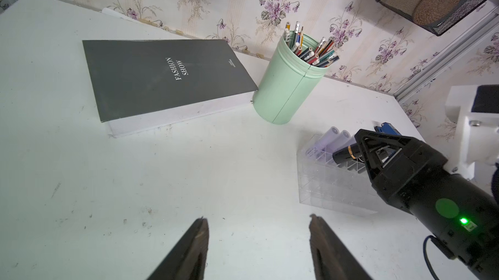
How much approach distance remains between the fingertips and the dark grey book?
A. 15.5 inches
B. 9.8 inches
B. 9.8 inches
From the tips of the fingers, how far forward along the approach axis is the organizer located at x=336, y=188?
A. 13.0 inches
B. 8.2 inches
B. 8.2 inches
If I wanted my jaws lined up with the organizer located at x=336, y=188, how far would I slide sideways?
A. 5.9 inches to the right
B. 5.9 inches to the left
A. 5.9 inches to the right
The dark grey book — left of the gripper or not?
A. Yes
B. No
A. Yes
